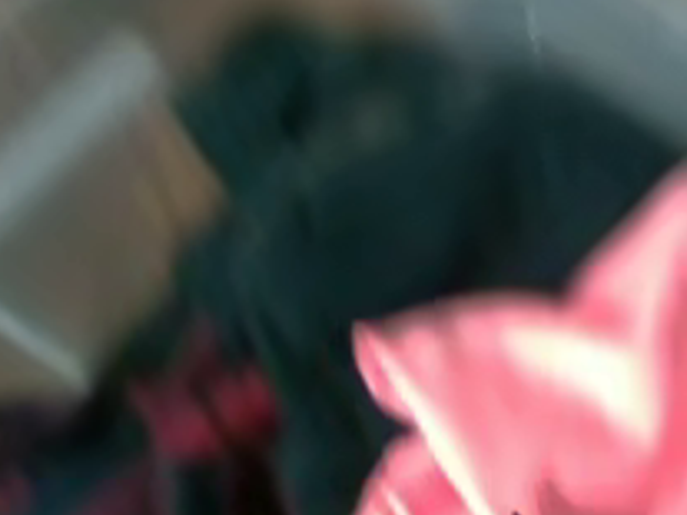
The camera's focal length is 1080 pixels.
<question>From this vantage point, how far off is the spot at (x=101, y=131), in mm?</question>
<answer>It's roughly 337 mm from the lens.</answer>
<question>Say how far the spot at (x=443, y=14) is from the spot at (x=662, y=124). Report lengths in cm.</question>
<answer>It's about 10.3 cm.</answer>
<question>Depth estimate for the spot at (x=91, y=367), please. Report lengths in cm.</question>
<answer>It's roughly 37.8 cm from the lens.</answer>
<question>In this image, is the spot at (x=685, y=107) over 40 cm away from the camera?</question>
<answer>no</answer>
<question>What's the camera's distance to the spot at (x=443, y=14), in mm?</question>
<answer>Somewhere near 330 mm.</answer>
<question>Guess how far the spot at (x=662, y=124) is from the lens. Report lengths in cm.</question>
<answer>That's 24.8 cm.</answer>
